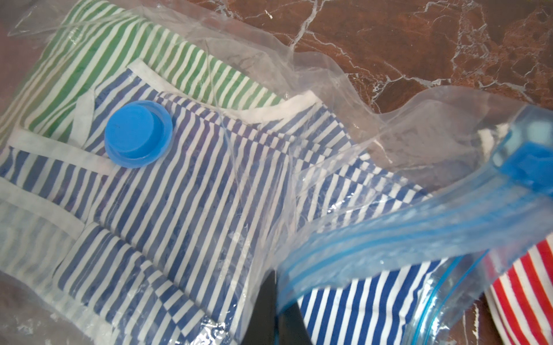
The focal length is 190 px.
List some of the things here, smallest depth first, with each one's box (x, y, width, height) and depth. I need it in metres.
- blue striped shirt: [0, 69, 433, 274], 0.144 m
- green striped shirt: [0, 0, 282, 142], 0.174 m

